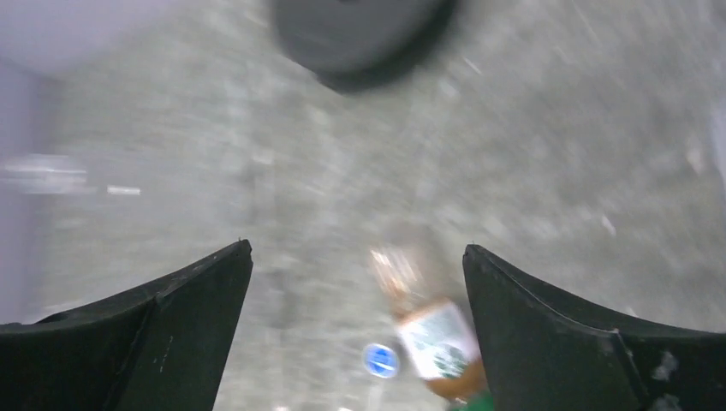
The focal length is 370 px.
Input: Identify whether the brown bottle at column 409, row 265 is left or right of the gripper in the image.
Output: Right.
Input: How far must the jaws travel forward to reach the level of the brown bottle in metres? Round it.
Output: 0.10 m.
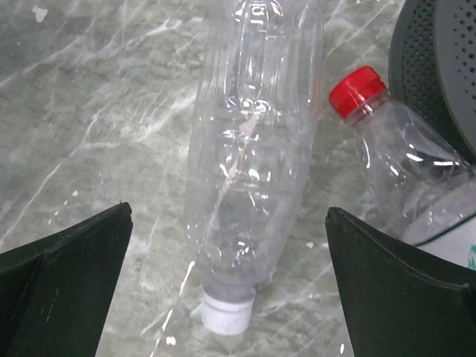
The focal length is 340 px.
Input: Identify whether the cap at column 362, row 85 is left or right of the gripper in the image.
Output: Right.
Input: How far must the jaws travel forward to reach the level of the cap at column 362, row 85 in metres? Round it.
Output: 0.08 m.
